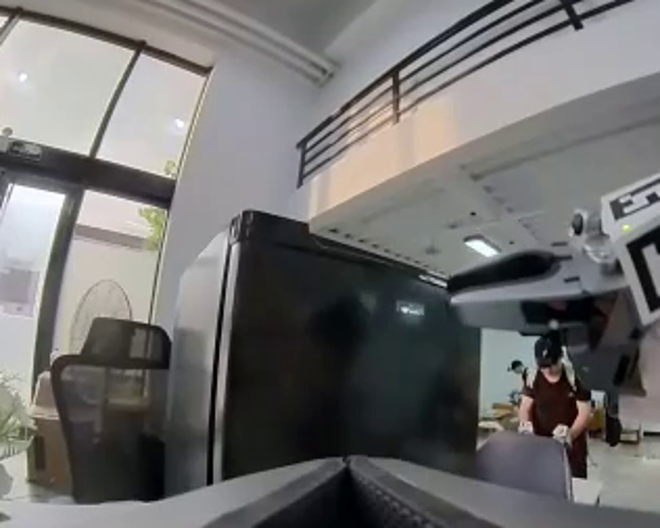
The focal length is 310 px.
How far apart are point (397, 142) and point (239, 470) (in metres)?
2.414

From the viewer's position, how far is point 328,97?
404.3cm

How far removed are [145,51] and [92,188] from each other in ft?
6.582

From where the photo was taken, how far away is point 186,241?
309.2 cm

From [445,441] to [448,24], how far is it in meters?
3.348

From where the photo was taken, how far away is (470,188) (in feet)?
8.217

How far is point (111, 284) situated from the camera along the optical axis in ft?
9.057

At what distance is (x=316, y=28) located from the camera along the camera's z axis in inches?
163.55

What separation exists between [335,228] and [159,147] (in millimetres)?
2286

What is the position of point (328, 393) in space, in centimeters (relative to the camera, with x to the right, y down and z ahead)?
(-0.2, 12.9, 29.7)

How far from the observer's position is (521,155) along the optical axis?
216.5 centimetres

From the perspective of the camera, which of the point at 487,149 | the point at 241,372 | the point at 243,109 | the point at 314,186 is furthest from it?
the point at 243,109

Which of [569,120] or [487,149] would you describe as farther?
[487,149]

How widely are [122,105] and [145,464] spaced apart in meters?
3.748

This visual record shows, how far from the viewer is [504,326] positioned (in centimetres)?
21.5

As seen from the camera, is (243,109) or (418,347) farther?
(243,109)

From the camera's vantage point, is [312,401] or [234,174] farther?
[234,174]

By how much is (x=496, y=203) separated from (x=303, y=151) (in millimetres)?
2386

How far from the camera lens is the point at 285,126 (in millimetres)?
3988

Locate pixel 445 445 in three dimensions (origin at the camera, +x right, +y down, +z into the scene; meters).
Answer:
(0.165, 0.257, 0.385)

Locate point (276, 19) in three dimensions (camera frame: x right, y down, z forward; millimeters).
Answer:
(-743, -3354, 3810)

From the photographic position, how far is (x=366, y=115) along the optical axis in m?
3.057

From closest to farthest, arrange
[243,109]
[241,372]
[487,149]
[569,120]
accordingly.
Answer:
[241,372], [569,120], [487,149], [243,109]
